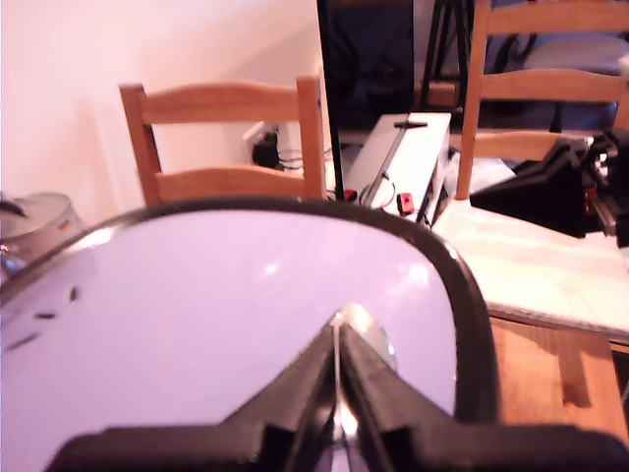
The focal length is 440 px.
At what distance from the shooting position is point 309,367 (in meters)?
0.102

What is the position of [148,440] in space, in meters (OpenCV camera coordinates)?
(-0.021, 0.026, 0.057)

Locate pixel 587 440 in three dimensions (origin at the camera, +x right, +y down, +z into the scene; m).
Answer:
(0.033, 0.025, 0.054)

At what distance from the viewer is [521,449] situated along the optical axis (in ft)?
0.173

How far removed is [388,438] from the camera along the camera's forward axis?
7.0 cm

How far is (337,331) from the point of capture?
0.126 meters

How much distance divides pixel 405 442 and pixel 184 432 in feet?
0.095

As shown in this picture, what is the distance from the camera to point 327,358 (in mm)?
108

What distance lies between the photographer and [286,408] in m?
0.085

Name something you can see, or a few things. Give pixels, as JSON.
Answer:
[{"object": "wooden chair", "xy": [227, 139]}, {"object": "button", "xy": [367, 328]}, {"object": "lid", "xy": [227, 324]}]

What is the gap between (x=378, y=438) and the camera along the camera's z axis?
0.250ft

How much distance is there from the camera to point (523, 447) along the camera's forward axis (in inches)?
2.09
